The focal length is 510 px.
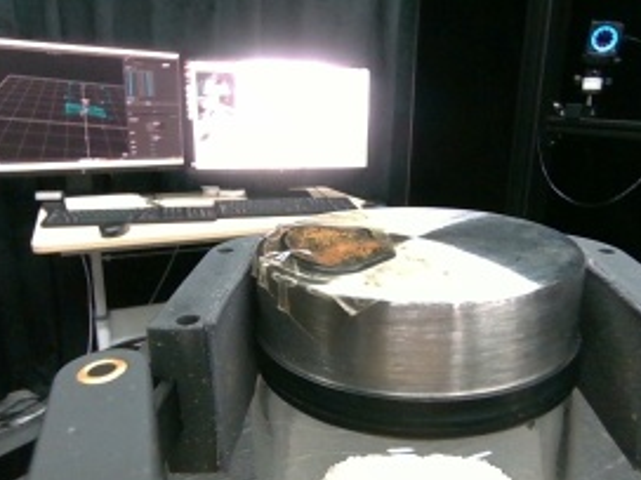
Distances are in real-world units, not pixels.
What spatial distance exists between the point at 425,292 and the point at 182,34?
2.511 metres

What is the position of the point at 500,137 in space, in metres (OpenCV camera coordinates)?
(0.448, -0.254, 1.240)

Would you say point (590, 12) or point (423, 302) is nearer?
point (423, 302)

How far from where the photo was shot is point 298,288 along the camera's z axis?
7.5 centimetres

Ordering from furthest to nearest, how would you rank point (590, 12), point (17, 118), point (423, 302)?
point (17, 118)
point (590, 12)
point (423, 302)

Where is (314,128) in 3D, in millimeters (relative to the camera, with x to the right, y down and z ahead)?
(-21, -480, 2209)

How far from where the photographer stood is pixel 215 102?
2.135 metres

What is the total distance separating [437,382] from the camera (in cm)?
7.0

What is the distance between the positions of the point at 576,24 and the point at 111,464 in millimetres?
1394

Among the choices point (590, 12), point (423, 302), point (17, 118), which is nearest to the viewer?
point (423, 302)

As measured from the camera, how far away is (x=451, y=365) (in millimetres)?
69

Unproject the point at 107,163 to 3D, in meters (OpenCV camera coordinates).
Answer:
(-0.837, -0.302, 2.086)

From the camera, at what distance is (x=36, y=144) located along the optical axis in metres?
1.978

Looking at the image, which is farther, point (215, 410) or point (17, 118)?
point (17, 118)

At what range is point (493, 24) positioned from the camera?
46.80 inches

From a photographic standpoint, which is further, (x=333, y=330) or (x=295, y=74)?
(x=295, y=74)

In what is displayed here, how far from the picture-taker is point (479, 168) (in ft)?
4.240

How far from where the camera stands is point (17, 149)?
6.415 feet

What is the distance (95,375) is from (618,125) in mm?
1217

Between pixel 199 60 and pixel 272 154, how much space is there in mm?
469

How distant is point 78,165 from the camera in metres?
2.037

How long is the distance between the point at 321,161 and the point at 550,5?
127.3 cm

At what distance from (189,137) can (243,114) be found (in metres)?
0.247
